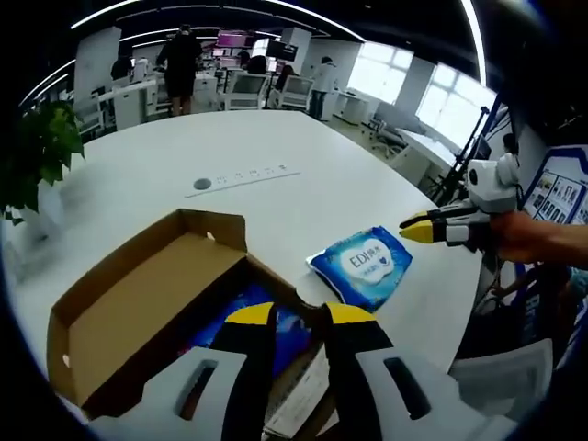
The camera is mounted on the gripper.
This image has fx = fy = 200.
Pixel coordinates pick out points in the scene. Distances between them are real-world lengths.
The Euclidean distance from the spot at pixel (330, 97) to the spot at pixel (224, 63) measures 2.18 m.
Of the spot at pixel (329, 73) and the spot at pixel (293, 204), the more remote from the camera is the spot at pixel (329, 73).
The direct distance between the spot at pixel (231, 143) and the spot at pixel (327, 177) works out to 0.31 m.
Of the spot at pixel (256, 92) and the spot at pixel (330, 97), the one with the larger depth is the spot at pixel (330, 97).
By my estimate, the spot at pixel (224, 63) is 2.18 m from the camera.
The segment joining the spot at pixel (293, 204) and the spot at pixel (329, 73) has a length of 3.56 m.
The distance between the camera and the spot at pixel (327, 177) comes out to 0.52 m.
